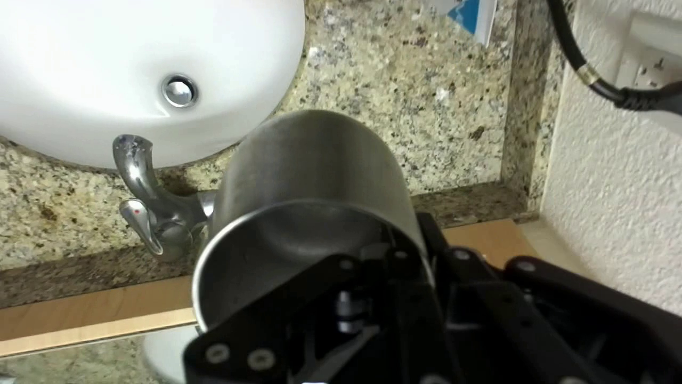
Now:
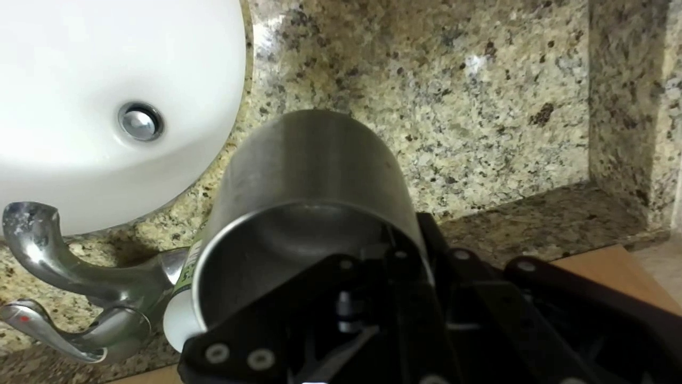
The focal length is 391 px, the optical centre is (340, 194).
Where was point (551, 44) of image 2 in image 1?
[487, 90]
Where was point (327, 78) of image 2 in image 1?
[349, 86]
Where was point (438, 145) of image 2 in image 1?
[410, 142]
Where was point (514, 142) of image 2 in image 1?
[458, 148]
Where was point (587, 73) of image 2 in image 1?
[506, 111]
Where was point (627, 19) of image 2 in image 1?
[528, 85]
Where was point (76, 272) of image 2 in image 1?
[156, 191]
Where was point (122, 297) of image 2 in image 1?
[174, 217]
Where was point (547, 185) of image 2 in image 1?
[474, 180]
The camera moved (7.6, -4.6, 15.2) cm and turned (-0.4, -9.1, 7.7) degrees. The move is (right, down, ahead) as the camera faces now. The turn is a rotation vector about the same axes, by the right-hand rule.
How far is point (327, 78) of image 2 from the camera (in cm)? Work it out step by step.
Same point in image 1: (349, 86)
Lens distortion: small
Without the rotation = (349, 86) rotated by (0.4, 9.1, -7.7) degrees = (397, 77)
Shift in x = 397 - 327 = 70 px
Pixels from centre = 397 - 340 = 57 px
Depth = (focal length · move right - pixels from centre · move ahead) / shift = (391 · 7.6 - 57 · 15.2) / 70 = (2971.6 - 866.4) / 70 = 2105.2 / 70 = 30.1 cm
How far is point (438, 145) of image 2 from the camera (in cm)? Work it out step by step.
Same point in image 1: (410, 142)
Lens distortion: small
Without the rotation = (410, 142) rotated by (0.4, 9.1, -7.7) degrees = (468, 123)
Shift in x = 468 - 438 = 30 px
Pixels from centre = 468 - 340 = 128 px
Depth = (focal length · move right - pixels from centre · move ahead) / shift = (391 · 7.6 - 128 · 15.2) / 30 = (2971.6 - 1945.6) / 30 = 1026 / 30 = 34.2 cm
